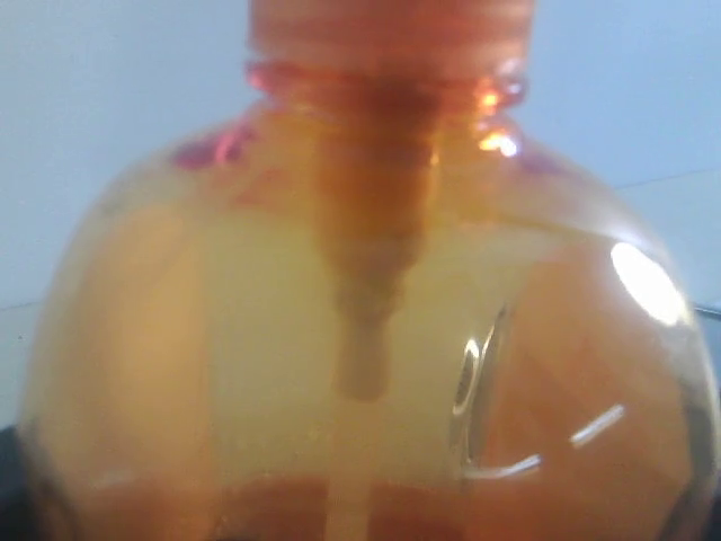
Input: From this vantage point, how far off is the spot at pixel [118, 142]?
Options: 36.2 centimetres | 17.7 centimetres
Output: 36.2 centimetres
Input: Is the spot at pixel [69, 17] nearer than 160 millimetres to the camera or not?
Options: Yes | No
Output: No
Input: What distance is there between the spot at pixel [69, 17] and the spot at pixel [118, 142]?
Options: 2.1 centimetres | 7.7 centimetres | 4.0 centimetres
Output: 7.7 centimetres
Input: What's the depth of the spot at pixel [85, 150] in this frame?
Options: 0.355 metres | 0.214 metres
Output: 0.355 metres
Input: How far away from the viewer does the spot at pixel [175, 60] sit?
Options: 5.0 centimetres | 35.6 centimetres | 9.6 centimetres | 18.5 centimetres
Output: 35.6 centimetres
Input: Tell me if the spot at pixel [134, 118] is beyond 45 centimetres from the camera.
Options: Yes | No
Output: No
